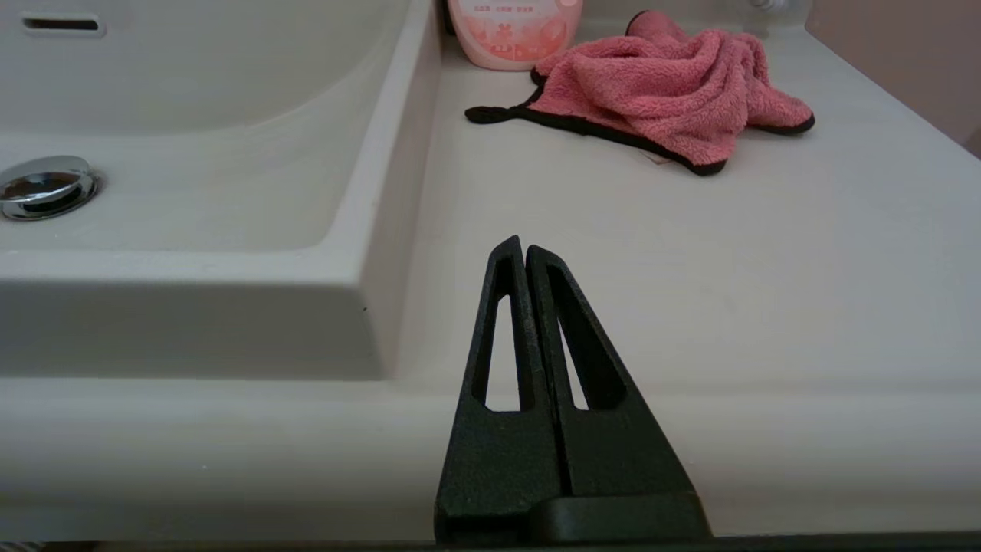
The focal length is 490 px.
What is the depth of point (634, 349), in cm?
21.2
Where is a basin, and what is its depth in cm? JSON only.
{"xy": [240, 108], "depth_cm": 41.5}
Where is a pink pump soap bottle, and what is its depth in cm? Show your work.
Location: (512, 31)
Edges: (457, 35), (573, 35)
Size in the image = 573 - 457 = 116 px
True size ~ 9.3 cm
Distance = focal length * true size / size in the image = 490 * 9.3 / 116 = 39.3 cm
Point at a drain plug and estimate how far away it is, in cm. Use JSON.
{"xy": [49, 185], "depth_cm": 36.3}
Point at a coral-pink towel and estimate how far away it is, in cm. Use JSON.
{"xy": [659, 90], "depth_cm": 30.3}
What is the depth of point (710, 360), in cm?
20.9
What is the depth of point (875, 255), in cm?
25.5
